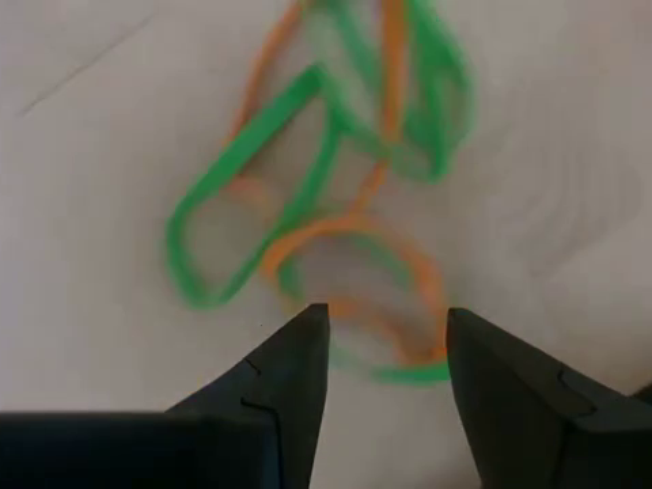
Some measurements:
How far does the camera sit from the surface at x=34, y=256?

It's 12.9 centimeters away.

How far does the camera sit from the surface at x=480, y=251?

It's 13.8 centimeters away.

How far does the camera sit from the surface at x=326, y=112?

It's 12.2 centimeters away.

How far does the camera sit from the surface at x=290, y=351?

It's 7.8 centimeters away.

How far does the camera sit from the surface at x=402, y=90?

It's 12.0 centimeters away.

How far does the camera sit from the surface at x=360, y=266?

It's 13.6 centimeters away.

